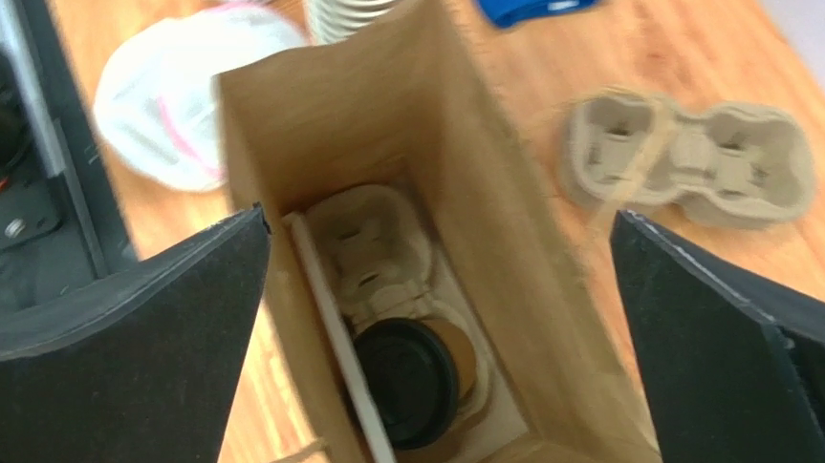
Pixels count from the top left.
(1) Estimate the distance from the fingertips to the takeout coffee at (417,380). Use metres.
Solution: 0.307 metres
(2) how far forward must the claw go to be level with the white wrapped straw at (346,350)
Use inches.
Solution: 3.1 inches
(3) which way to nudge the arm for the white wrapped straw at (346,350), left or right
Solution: left
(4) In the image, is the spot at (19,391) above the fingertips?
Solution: no
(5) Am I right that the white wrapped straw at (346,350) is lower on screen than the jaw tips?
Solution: yes
